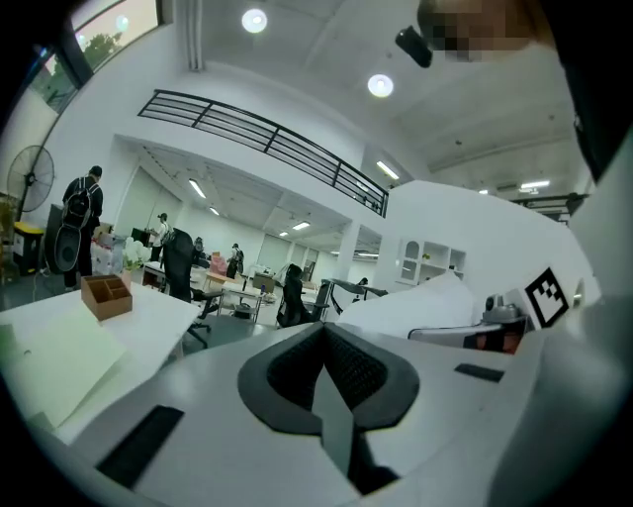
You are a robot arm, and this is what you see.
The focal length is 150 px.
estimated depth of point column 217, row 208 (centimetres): 520
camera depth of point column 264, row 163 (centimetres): 232
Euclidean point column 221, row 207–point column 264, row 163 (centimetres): 410
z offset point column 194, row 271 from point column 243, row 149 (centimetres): 167
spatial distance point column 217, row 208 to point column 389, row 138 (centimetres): 669
